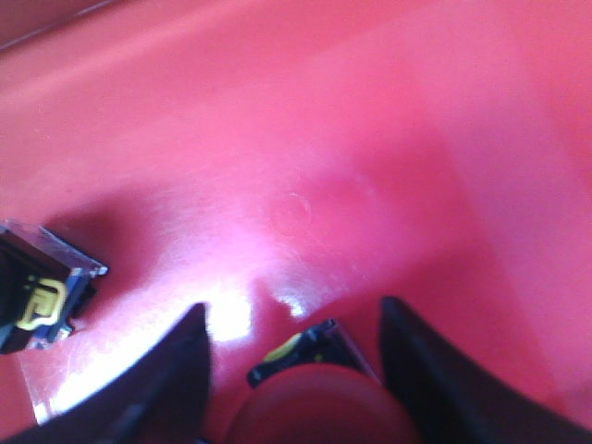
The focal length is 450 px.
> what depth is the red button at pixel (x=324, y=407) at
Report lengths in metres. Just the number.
0.073
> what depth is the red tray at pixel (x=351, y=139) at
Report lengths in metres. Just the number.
0.167
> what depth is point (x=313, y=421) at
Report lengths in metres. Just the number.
0.070
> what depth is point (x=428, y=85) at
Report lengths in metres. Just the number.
0.167
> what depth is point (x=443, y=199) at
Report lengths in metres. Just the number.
0.161
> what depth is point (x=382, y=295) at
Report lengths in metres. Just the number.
0.159
